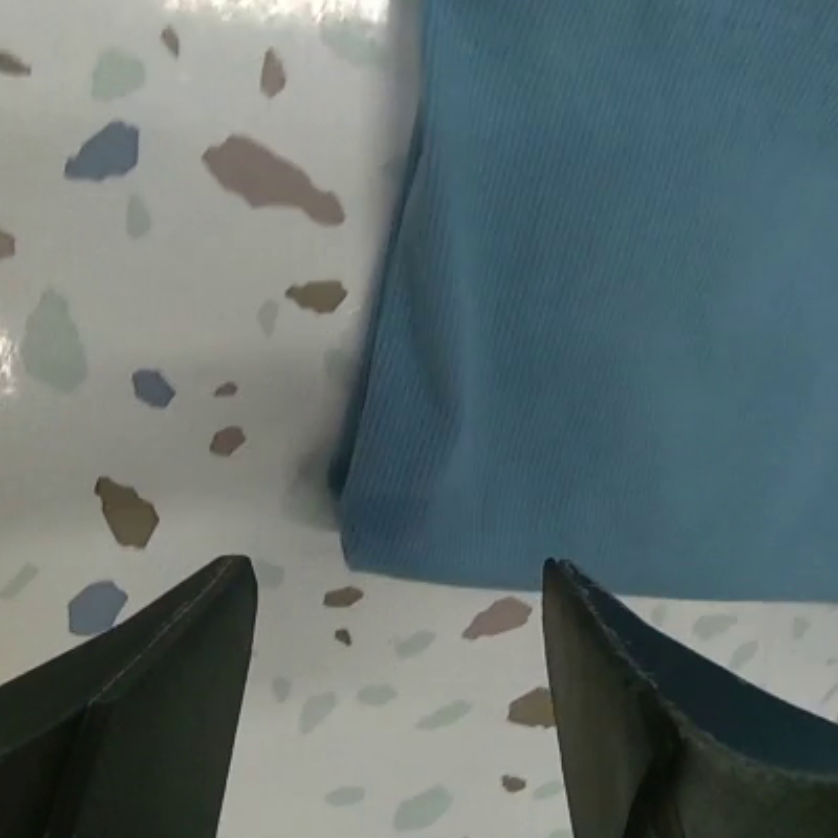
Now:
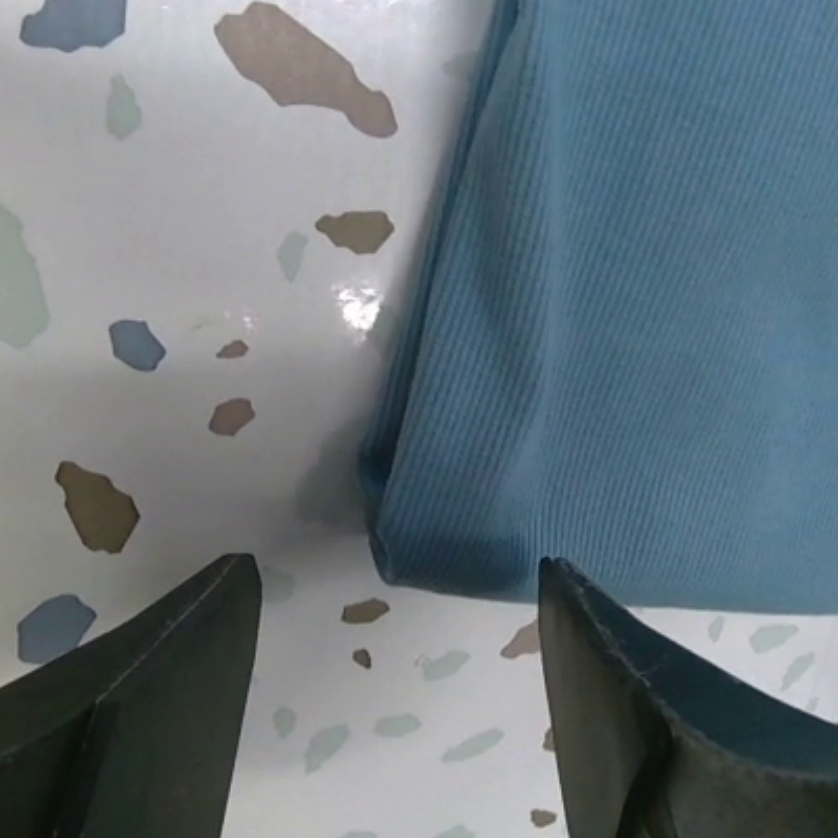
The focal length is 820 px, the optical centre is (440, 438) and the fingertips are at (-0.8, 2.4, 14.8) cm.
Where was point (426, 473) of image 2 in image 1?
[374, 483]
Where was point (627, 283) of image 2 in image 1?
[531, 329]
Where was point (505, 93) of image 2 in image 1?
[420, 191]
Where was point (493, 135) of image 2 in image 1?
[412, 222]
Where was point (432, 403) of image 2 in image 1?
[376, 427]
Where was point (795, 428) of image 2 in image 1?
[694, 441]
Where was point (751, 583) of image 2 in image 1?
[676, 573]
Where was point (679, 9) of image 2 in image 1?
[553, 122]
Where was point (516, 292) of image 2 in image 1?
[436, 339]
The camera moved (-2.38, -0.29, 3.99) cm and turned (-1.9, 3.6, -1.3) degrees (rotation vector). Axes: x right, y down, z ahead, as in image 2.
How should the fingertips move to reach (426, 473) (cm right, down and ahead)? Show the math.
In image 1: (374, 483)
Lens distortion: small
With the camera's turn undone = (374, 483) rotated by (1.9, -3.6, 1.3) degrees = (321, 454)
Shift in x = 321 - 426 = -105 px
Pixels from centre = 321 - 440 = -119 px
Depth = (focal length · move right - pixels from centre · move ahead) / shift = (820 · (-2.38) - (-119) · 3.99) / (-105) = (-1951.6 - (-474.81)) / (-105) = -1476.79 / (-105) = 14.1 cm
Right of the camera = (x - centre x) · depth / focal length = (426 - 440) · 14.1 / 820 = -0.2 cm
Down from the camera = (y - centre y) · depth / focal length = (473 - 438) · 14.1 / 820 = 0.6 cm
Offset = (right, down, depth) - fingertips = (-0.2, 0.6, 14.1) - (-0.8, 2.4, 14.8) = (0.6, -1.8, -0.7) cm
Between the fingers? maybe
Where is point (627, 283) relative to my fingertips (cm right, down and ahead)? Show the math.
In image 1: (531, 329)
Lens distortion: small
With the camera's turn undone = (531, 329) rotated by (1.9, -3.6, 1.3) degrees = (482, 303)
Shift in x = 482 - 627 = -145 px
Pixels from centre = 482 - 440 = 42 px
Depth = (focal length · move right - pixels from centre · move ahead) / shift = (820 · (-2.38) - 42 · 3.99) / (-145) = (-1951.6 - 167.58) / (-145) = -2119.18 / (-145) = 14.6 cm
Right of the camera = (x - centre x) · depth / focal length = (627 - 440) · 14.6 / 820 = 3.3 cm
Down from the camera = (y - centre y) · depth / focal length = (283 - 438) · 14.6 / 820 = -2.8 cm
Offset = (right, down, depth) - fingertips = (3.3, -2.8, 14.6) - (-0.8, 2.4, 14.8) = (4.1, -5.2, -0.2) cm
Between the fingers? no
